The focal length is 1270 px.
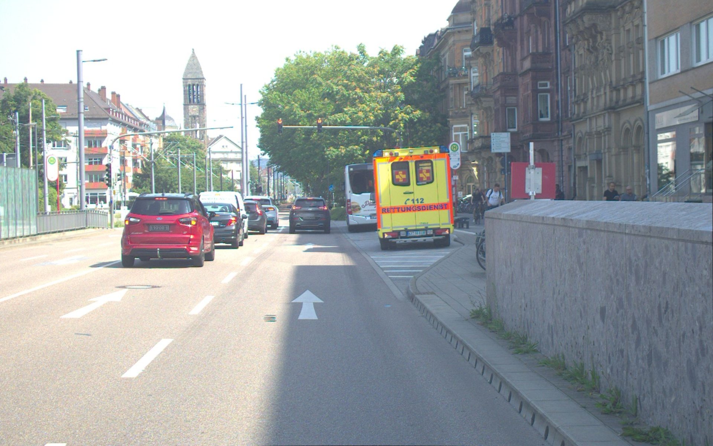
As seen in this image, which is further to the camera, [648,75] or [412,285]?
[648,75]

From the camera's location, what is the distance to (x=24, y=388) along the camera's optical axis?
411 inches

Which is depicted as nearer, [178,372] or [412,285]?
[178,372]

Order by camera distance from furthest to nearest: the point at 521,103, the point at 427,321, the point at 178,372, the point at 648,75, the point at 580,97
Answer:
the point at 521,103, the point at 580,97, the point at 648,75, the point at 427,321, the point at 178,372

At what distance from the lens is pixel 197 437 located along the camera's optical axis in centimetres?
821

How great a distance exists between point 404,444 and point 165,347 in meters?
5.66

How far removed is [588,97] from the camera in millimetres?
62110

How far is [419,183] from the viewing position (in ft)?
114

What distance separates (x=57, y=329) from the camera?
14.9 m

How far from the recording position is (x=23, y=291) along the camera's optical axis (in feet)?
67.7

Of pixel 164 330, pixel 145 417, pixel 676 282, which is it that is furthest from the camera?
pixel 164 330

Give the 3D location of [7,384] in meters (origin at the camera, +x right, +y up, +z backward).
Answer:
(-2.89, -1.37, -10.59)

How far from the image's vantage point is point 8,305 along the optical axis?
17790 millimetres

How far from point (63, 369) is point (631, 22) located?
150ft

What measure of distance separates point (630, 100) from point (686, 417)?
4814 cm

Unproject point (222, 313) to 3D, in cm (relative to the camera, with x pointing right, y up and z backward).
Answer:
(-175, -126, -1691)

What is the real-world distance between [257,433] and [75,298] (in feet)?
36.7

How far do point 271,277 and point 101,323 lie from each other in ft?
29.7

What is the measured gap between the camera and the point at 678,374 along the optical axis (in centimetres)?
716

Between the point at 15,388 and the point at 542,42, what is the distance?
224 feet

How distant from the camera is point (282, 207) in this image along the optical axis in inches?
2463

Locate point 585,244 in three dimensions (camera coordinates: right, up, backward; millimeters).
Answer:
(1774, -201, -9751)

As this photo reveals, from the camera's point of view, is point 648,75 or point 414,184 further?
point 648,75
